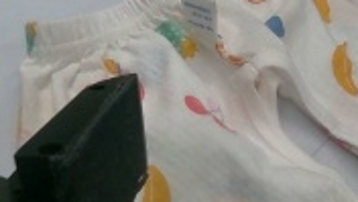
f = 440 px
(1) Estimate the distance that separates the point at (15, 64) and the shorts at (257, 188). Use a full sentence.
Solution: Taking depth into account, the point at (15, 64) and the shorts at (257, 188) are 142 millimetres apart.
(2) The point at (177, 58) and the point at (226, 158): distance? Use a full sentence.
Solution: The estimated distance from the point at (226, 158) to the point at (177, 58) is 70 millimetres.
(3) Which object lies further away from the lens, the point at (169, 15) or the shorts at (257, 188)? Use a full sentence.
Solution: As for the point at (169, 15) and the shorts at (257, 188), the farther away is the point at (169, 15).
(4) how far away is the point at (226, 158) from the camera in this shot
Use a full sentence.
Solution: The camera depth at the point at (226, 158) is 225 millimetres.
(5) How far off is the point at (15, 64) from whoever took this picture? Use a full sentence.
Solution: The camera's distance to the point at (15, 64) comes out to 247 millimetres.
